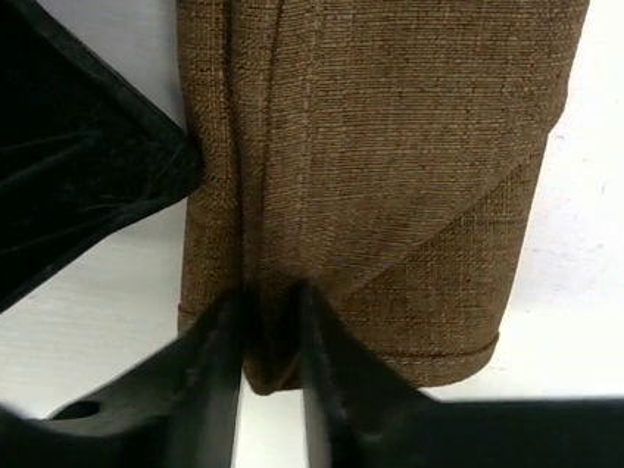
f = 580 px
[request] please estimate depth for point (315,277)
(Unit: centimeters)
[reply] About 14.9 cm
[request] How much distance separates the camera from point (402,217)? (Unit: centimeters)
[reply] About 14.5 cm
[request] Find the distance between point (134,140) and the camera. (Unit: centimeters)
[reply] About 11.5 cm
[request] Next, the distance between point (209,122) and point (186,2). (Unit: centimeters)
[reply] About 2.6 cm
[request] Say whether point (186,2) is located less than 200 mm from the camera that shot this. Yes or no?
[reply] Yes
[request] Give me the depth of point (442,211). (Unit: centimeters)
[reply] About 14.6 cm
